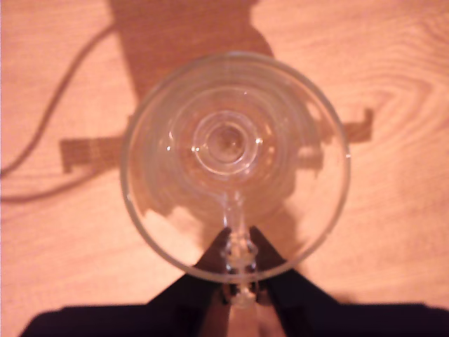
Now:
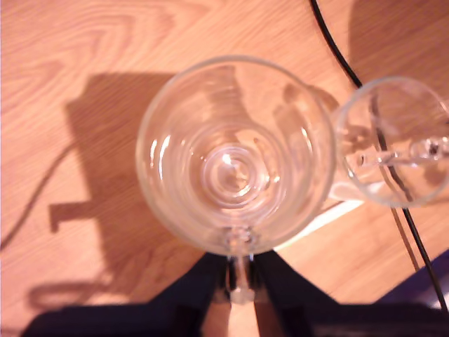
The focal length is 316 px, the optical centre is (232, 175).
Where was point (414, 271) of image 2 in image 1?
out of view
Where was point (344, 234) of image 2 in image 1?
out of view
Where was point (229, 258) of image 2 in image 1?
on the gripper
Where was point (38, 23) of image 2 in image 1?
[323, 65]
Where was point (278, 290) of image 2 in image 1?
on the gripper
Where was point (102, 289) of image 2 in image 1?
out of view
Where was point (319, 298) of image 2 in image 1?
on the gripper
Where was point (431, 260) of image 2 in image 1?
out of view
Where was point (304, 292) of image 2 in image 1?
on the gripper
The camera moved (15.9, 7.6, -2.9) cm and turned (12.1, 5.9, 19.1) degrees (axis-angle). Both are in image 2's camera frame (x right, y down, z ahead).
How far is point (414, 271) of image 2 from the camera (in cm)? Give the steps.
In image 1: out of view, so can't triangulate
Depth ≈ 26.6 cm
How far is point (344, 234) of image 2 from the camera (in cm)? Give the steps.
In image 1: out of view, so can't triangulate
Depth ≈ 25.9 cm
